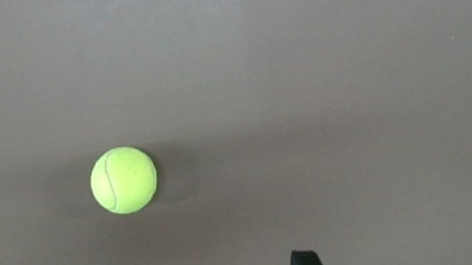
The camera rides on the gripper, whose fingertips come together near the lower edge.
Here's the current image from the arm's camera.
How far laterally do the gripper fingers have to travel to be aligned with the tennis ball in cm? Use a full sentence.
The horizontal offset in the image from the tool tip to the tennis ball is 4.0 centimetres to the left.
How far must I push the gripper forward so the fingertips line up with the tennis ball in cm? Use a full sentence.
Along the gripper's pointing direction, the tennis ball lies ahead of the fingertips by 31.6 centimetres.
